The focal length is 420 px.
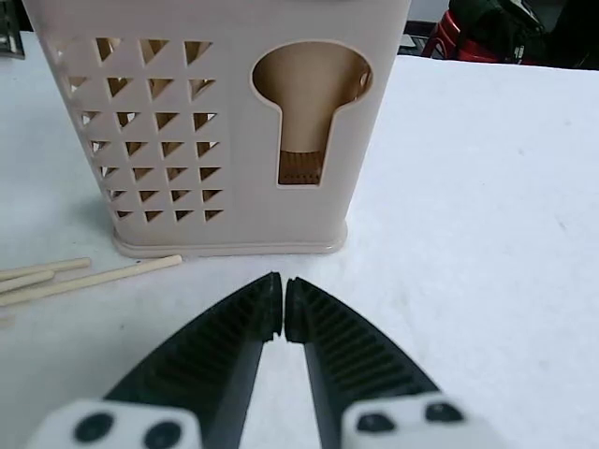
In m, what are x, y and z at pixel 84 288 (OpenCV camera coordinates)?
(-0.120, 0.034, 0.229)

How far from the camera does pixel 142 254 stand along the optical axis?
24.4 cm

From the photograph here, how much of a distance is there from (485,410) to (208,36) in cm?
20.9

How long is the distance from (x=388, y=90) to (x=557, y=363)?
0.265 metres

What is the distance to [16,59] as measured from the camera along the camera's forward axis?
14.34 inches

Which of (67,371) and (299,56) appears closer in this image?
(299,56)

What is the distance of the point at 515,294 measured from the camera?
0.839 ft

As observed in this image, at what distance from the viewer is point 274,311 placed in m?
0.134

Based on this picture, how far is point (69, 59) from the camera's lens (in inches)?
6.14

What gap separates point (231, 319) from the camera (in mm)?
115

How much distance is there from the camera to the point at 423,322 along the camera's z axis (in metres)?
0.237

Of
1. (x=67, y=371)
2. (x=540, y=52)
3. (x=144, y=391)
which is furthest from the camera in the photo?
(x=540, y=52)

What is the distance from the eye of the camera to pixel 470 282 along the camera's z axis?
0.258 meters

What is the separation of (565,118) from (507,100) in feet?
0.175

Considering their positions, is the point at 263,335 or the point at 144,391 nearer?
the point at 144,391

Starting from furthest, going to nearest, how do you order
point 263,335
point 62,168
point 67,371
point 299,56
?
point 62,168
point 67,371
point 299,56
point 263,335

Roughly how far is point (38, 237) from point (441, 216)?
9.99 inches

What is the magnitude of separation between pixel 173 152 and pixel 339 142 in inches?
3.01

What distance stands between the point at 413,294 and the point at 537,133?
220 millimetres

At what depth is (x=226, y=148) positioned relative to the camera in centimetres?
19.4

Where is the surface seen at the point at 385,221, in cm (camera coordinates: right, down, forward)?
(5.3, -0.2, 28.4)

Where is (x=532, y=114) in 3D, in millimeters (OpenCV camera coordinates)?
(207, -101, 389)
